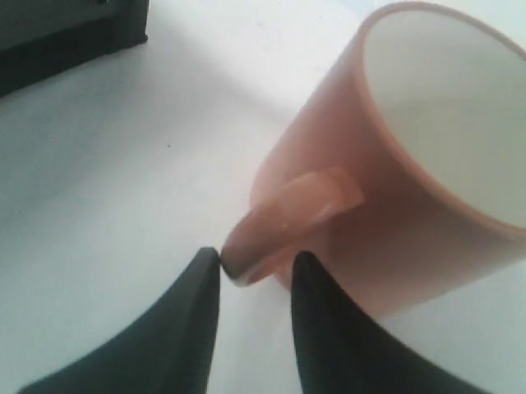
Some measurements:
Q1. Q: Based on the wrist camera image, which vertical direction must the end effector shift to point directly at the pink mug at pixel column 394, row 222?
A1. Up.

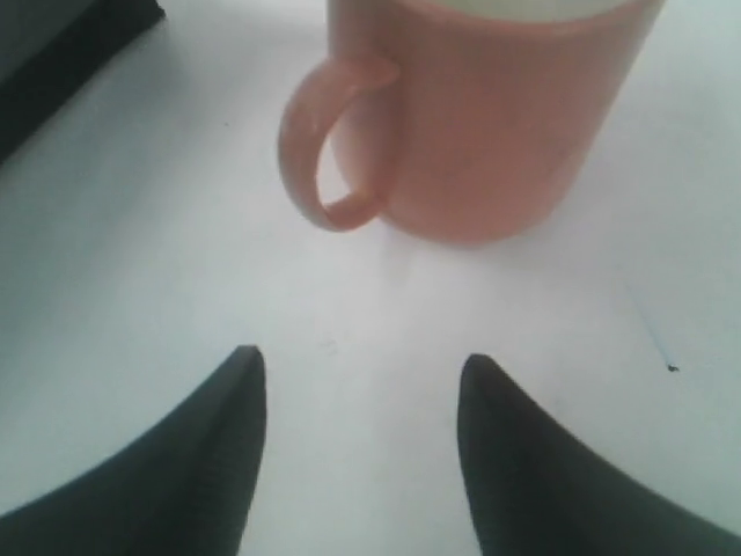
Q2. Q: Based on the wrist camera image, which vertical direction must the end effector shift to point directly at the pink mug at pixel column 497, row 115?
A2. Up.

